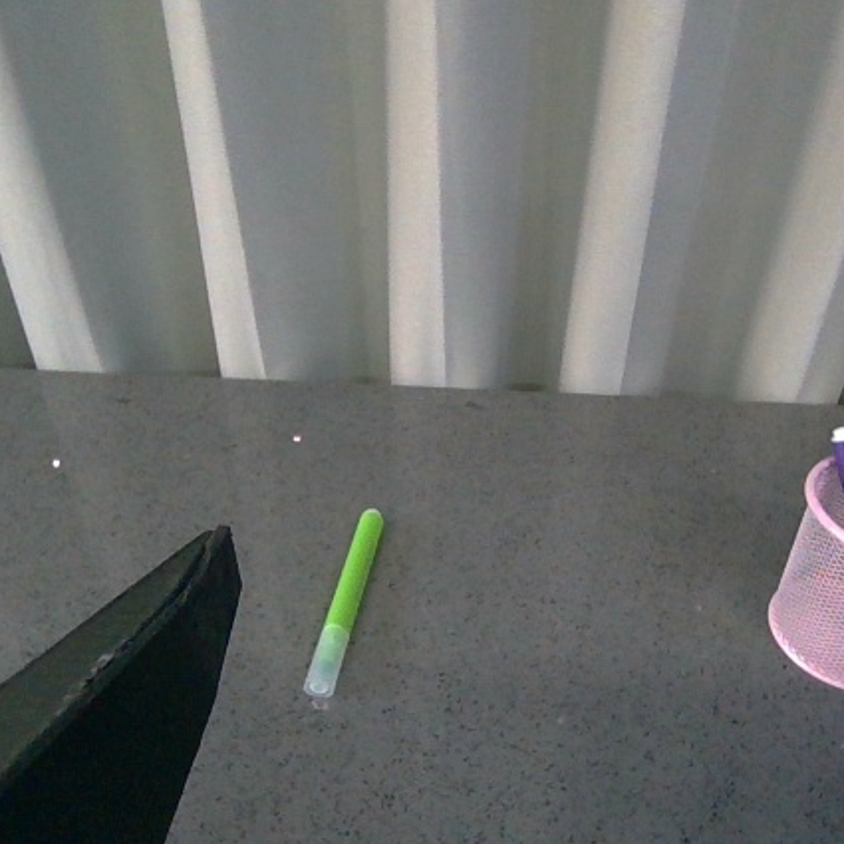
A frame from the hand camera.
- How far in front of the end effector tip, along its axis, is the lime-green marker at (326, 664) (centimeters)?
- 20.7 centimeters
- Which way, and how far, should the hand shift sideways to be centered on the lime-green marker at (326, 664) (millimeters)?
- left 87 millimeters
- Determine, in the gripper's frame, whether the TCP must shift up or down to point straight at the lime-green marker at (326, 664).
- down
